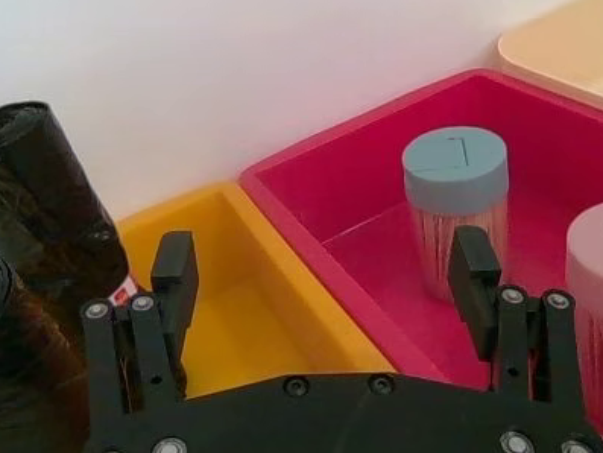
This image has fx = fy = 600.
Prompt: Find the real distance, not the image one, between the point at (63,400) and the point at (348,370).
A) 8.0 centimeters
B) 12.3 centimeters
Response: B

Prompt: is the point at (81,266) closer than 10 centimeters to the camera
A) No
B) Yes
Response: A

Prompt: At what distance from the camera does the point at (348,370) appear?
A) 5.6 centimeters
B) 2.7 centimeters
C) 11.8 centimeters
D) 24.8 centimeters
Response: D

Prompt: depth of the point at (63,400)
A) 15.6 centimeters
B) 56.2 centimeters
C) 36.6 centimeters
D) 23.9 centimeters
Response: A

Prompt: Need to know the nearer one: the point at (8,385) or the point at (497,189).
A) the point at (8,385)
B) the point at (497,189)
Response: A

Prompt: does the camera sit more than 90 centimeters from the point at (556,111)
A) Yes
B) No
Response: B

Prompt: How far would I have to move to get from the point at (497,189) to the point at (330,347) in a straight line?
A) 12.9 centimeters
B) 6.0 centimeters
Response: A

